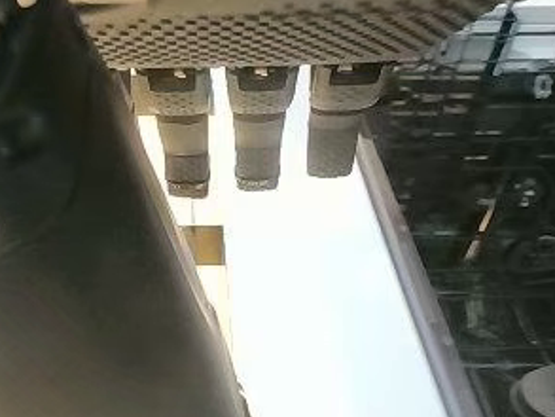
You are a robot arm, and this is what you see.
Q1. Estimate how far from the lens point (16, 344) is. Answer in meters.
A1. 0.049 meters from the camera.

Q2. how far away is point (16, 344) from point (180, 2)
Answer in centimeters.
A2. Estimated: 3.7 centimeters.

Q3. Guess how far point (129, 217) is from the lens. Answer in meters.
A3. 0.052 meters.

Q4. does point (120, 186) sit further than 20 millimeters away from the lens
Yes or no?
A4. Yes

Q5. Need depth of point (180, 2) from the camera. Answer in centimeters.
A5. Its depth is about 5.9 centimeters.

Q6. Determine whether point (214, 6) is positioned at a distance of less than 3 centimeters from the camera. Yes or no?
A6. No

